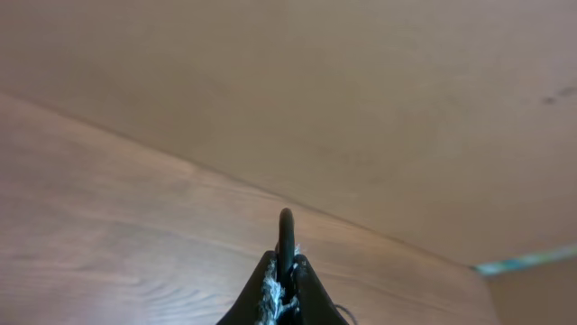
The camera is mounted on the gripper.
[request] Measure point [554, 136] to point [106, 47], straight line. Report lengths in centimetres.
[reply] 77.9 centimetres
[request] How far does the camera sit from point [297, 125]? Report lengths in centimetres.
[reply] 54.8 centimetres
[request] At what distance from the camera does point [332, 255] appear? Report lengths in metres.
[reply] 0.735 metres
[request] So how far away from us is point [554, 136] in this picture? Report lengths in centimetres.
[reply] 53.0 centimetres
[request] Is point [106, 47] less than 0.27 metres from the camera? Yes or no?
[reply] no
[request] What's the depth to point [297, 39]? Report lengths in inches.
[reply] 16.3 inches
